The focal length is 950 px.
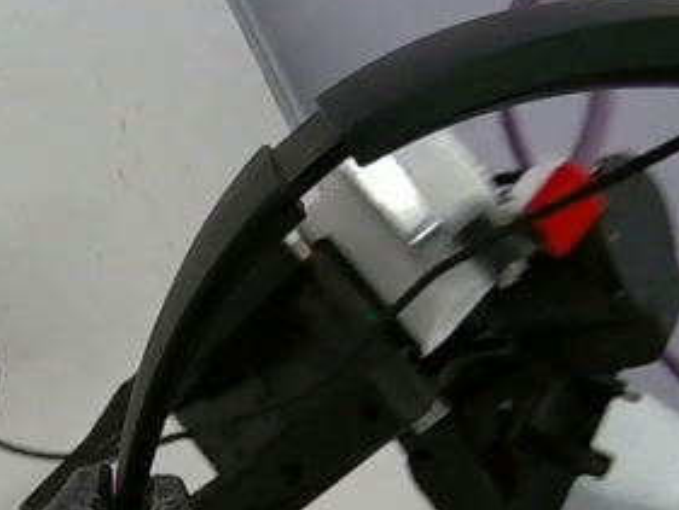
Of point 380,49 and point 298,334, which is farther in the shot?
point 380,49

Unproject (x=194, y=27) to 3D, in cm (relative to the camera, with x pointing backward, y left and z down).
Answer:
(-76.9, 11.6, -17.8)

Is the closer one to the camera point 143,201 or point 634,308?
point 634,308

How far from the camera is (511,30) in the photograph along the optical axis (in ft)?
0.375

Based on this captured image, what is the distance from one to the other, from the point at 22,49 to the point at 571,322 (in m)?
0.446

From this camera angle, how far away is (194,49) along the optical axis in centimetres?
76.1

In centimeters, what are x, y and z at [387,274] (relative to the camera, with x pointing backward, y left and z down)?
(-29.5, -1.4, 0.6)

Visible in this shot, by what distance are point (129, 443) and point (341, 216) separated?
0.598ft

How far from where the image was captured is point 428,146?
0.265 meters

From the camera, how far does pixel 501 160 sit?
79.3 centimetres

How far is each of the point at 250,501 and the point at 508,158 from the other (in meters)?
0.539

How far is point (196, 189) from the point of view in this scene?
2.317ft

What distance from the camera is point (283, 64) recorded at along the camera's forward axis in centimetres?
87.4

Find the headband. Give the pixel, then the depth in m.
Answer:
(571, 47), 0.112 m

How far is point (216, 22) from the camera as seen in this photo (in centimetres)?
78.9

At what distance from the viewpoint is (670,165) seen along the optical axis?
2.393 feet

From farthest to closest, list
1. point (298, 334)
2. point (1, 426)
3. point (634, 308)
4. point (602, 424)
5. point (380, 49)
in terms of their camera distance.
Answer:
point (380, 49) > point (1, 426) > point (602, 424) > point (634, 308) > point (298, 334)

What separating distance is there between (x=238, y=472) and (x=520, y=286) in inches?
4.61
